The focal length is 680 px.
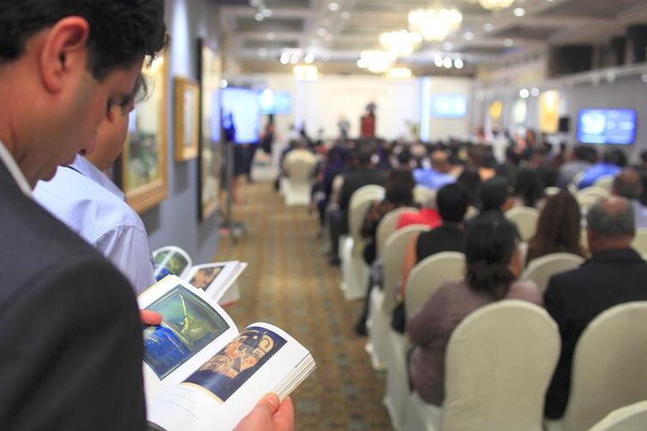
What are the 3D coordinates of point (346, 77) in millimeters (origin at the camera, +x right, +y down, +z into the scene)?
(804, -4724, 23395)

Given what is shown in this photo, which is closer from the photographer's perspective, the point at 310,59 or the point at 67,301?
the point at 67,301

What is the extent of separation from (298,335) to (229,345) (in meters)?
4.22

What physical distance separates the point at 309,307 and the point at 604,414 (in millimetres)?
3745

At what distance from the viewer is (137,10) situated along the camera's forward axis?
69 cm

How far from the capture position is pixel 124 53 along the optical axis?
68 centimetres

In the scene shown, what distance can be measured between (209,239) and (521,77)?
16.4 metres

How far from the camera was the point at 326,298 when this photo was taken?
6.31 meters

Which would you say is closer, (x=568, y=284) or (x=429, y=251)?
(x=568, y=284)

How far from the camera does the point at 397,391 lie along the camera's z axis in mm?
3622

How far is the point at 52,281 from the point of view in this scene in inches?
19.6

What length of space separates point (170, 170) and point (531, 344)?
11.8ft

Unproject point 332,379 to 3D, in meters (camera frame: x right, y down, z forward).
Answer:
(0.06, 1.04, 4.33)

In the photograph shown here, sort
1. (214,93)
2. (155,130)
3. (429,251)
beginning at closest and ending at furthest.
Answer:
(429,251)
(155,130)
(214,93)

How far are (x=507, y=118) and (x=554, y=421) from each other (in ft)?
67.6

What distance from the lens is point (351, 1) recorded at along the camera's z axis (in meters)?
12.4

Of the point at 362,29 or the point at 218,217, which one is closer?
the point at 218,217

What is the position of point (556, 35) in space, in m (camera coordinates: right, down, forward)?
(5.89, -4.56, 17.31)

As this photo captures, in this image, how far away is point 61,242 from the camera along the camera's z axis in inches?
20.7

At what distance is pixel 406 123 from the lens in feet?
75.6

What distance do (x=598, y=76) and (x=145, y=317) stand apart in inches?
649

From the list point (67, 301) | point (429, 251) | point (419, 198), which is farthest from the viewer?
point (419, 198)

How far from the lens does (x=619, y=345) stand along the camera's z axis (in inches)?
91.1
